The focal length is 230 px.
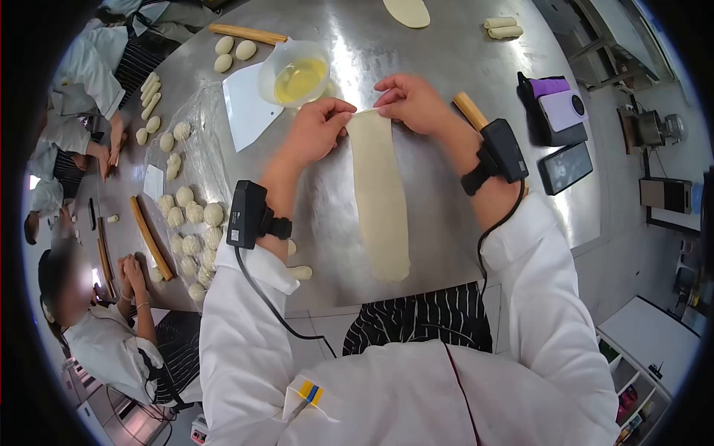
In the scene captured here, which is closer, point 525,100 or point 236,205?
point 236,205

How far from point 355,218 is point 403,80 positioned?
9.15 inches

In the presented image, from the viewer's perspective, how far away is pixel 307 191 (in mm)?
386

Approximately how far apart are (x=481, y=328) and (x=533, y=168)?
13.71 inches

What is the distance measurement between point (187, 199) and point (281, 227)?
309 mm

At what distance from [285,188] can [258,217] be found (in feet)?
0.19

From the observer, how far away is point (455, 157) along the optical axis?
270 mm

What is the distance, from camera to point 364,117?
323 millimetres

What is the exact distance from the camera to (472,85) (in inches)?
13.31

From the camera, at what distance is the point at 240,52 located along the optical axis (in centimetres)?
32.2

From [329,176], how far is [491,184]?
256mm

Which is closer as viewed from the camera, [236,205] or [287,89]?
[236,205]

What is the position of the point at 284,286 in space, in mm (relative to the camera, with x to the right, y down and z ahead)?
(-104, 75, 253)

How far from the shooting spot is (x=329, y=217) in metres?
0.39

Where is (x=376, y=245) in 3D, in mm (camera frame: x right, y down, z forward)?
(9, 37, 383)

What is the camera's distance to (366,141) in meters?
0.34

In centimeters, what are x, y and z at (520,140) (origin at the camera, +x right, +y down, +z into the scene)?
(28.1, -15.7, 34.4)

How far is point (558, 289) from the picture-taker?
0.17m

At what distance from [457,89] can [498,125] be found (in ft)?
0.61

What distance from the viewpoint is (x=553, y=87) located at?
30.0 cm

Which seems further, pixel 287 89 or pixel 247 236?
pixel 287 89
